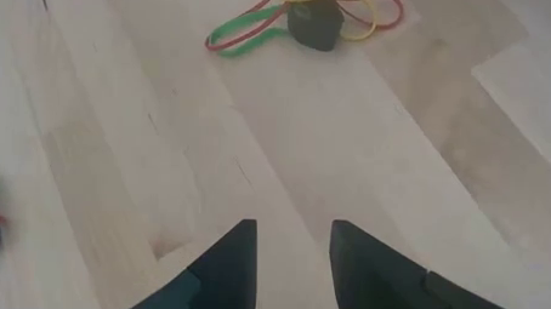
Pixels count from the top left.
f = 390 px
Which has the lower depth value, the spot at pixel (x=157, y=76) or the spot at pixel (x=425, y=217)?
The spot at pixel (x=425, y=217).
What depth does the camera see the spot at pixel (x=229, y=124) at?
272 millimetres.
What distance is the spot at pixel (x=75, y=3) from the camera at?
329 millimetres.
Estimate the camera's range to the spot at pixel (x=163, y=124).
280 millimetres.
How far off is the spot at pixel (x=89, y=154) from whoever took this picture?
279 millimetres.
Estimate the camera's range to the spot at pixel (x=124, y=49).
306 millimetres.
